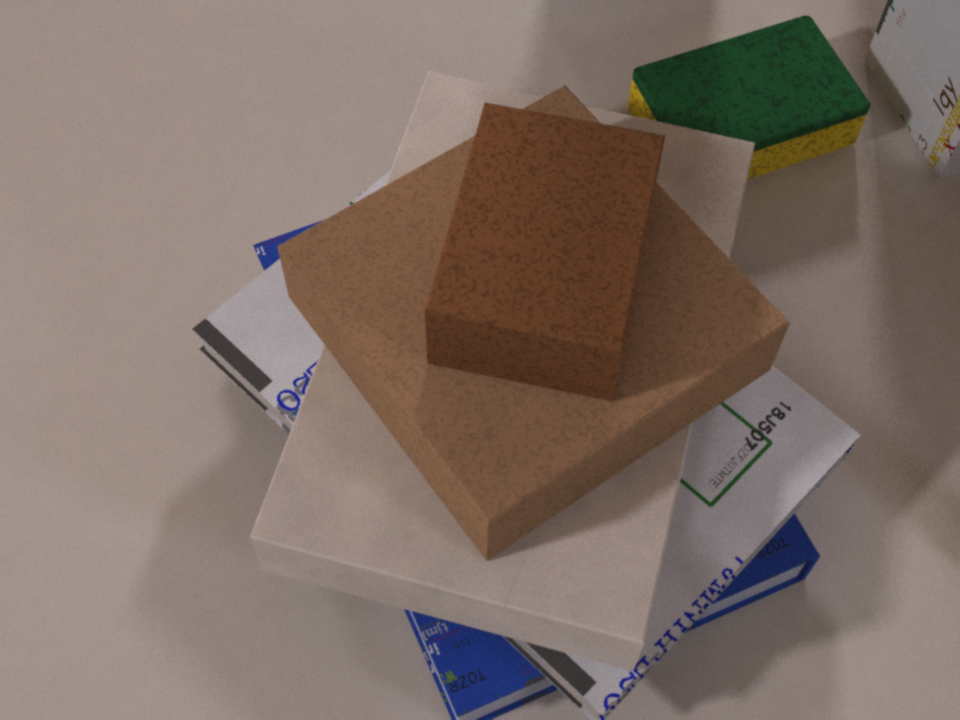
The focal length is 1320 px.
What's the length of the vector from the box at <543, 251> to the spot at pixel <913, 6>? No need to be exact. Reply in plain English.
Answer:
I get 26 centimetres.
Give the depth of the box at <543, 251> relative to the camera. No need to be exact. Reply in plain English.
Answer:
38 centimetres, roughly.
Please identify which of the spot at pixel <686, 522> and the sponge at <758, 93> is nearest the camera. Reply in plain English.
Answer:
I'd say the spot at pixel <686, 522>.
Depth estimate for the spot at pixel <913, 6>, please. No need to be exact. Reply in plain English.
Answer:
The camera is 55 centimetres from the spot at pixel <913, 6>.
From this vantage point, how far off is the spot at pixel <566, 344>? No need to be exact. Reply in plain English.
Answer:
37 centimetres or so.
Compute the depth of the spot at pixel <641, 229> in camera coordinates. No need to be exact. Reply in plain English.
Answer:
It's about 39 centimetres away.
